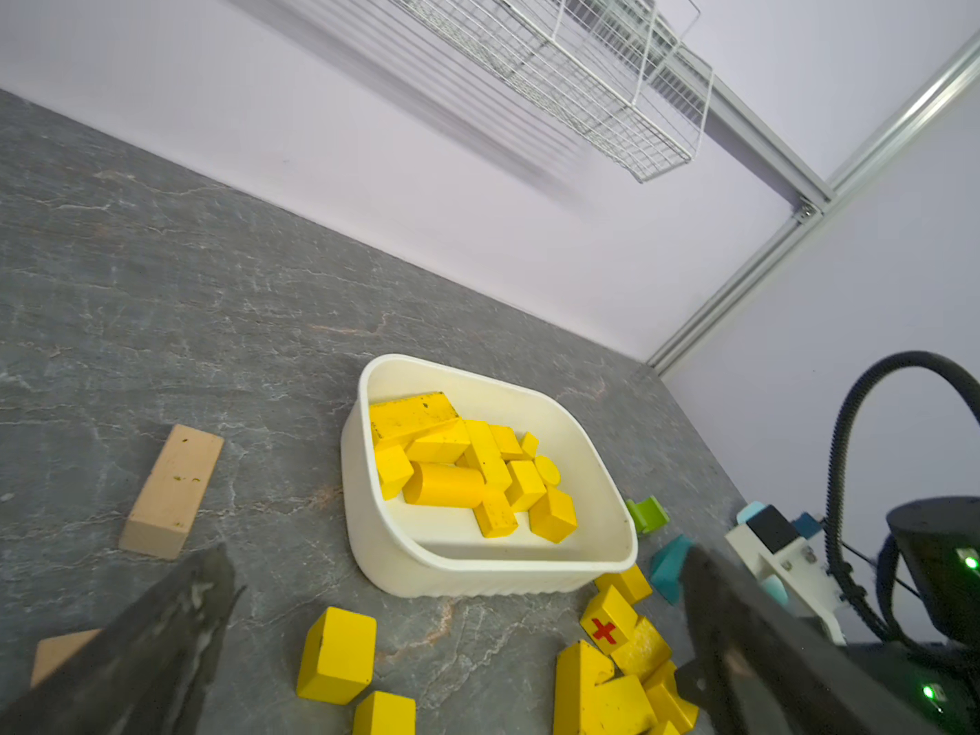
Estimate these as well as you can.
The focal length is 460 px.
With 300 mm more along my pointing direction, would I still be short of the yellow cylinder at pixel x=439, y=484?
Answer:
No.
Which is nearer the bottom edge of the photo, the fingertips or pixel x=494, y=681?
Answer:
Pixel x=494, y=681.
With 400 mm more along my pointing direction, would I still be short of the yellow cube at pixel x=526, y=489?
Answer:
No.
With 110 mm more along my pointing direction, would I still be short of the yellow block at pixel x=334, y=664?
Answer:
No.
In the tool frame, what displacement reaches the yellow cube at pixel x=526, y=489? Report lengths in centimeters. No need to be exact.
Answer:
Right 7 cm, down 22 cm, forward 23 cm.
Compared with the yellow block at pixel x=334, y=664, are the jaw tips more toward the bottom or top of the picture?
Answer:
Top.
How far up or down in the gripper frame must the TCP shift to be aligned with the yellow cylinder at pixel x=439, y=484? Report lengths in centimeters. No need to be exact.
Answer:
Down 18 cm.
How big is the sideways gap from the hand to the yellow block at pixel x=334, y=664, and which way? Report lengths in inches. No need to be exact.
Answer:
Left 2 in.
